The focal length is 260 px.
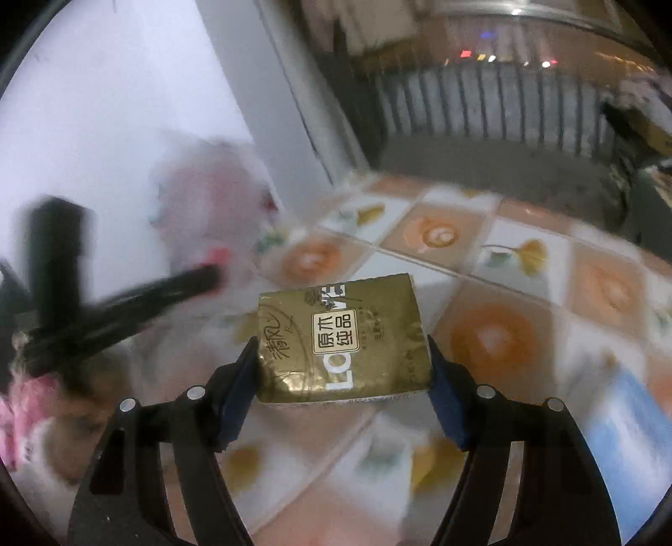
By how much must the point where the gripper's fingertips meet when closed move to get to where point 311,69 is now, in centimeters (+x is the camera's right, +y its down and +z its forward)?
(-16.7, -114.4, 89.4)

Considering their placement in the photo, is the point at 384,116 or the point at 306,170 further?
the point at 384,116

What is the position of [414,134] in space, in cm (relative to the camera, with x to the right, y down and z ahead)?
(53.9, -109.3, 168.3)

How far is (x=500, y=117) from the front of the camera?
4.214 ft

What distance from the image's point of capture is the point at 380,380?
0.093m

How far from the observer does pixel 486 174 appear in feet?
3.679

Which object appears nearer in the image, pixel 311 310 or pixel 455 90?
pixel 311 310

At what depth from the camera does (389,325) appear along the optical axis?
0.104m

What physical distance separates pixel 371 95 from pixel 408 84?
354 mm

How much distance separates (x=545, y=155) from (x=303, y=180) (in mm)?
1481

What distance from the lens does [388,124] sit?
1.849 meters

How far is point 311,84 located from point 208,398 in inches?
56.54

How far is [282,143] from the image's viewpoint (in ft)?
3.490

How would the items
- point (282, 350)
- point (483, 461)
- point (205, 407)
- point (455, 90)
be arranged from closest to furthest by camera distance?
point (483, 461) < point (205, 407) < point (282, 350) < point (455, 90)

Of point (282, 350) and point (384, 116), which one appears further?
point (384, 116)

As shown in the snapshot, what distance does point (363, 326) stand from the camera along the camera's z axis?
105 mm

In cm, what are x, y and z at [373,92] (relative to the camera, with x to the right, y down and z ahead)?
(24.8, -151.9, 169.3)

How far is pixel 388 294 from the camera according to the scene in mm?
111

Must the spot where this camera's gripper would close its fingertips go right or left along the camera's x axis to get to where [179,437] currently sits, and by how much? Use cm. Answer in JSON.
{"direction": "left", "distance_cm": 4.6}

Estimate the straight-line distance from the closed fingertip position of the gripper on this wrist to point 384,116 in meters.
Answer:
2.204

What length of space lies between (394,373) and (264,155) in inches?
45.92

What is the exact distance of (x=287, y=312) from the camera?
11.1 cm

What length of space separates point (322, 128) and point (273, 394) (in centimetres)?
135.3

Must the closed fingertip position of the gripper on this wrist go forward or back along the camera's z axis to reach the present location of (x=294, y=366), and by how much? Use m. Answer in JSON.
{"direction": "back", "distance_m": 0.030}

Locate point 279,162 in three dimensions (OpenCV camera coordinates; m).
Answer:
(-0.298, -0.546, 1.096)

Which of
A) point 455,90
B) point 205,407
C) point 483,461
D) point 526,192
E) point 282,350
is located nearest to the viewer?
point 483,461
